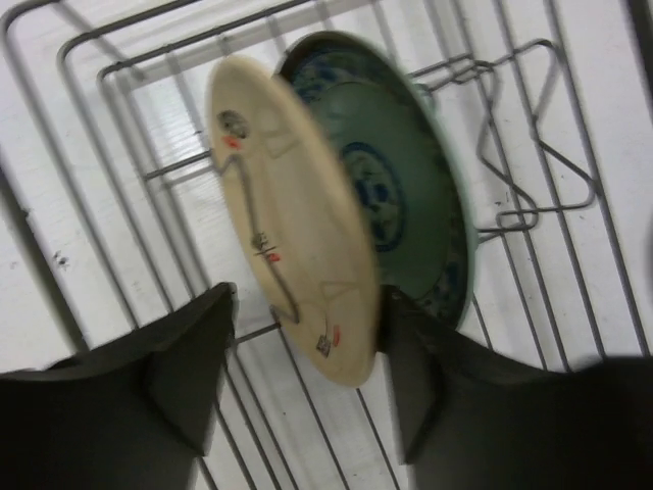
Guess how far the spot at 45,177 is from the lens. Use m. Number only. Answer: 0.244
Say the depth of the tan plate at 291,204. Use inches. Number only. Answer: 6.1
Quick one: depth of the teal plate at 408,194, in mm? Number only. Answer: 160
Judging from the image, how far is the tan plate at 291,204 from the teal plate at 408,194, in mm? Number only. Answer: 47
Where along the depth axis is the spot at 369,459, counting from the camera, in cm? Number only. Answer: 28.5
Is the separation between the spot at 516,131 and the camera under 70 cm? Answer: Yes
